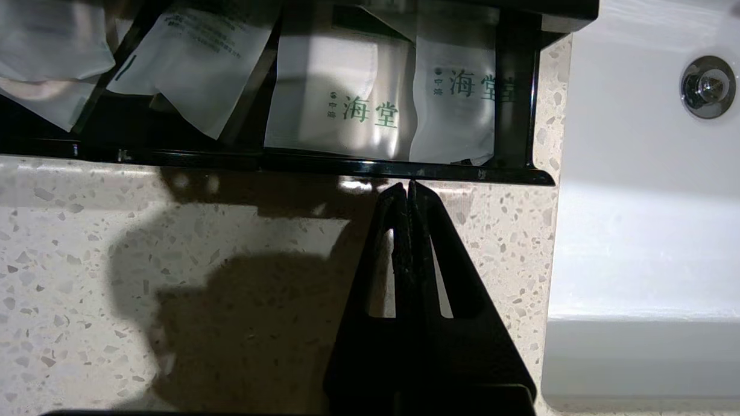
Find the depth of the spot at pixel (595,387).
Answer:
208 mm
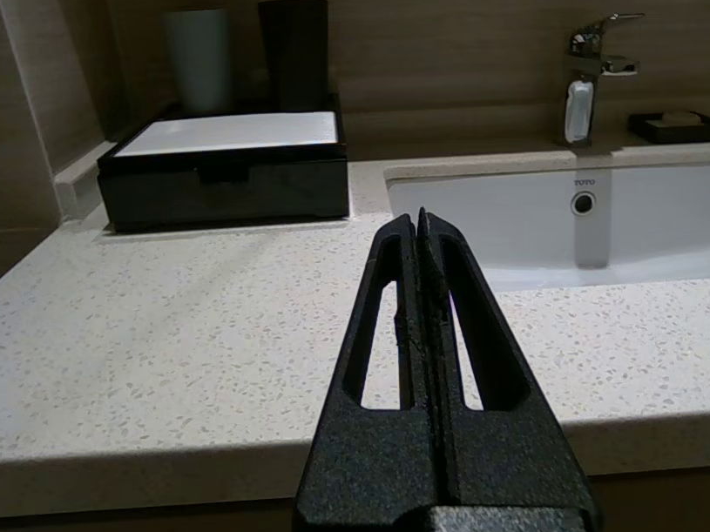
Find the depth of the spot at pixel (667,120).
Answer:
707 mm
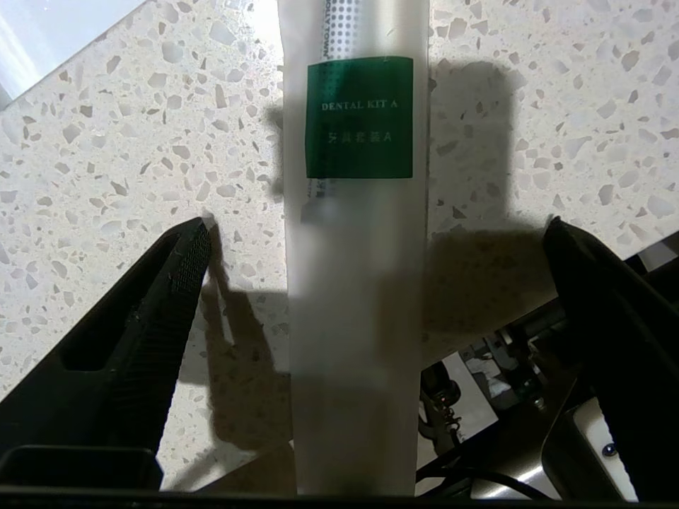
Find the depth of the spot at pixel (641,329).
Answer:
63 mm
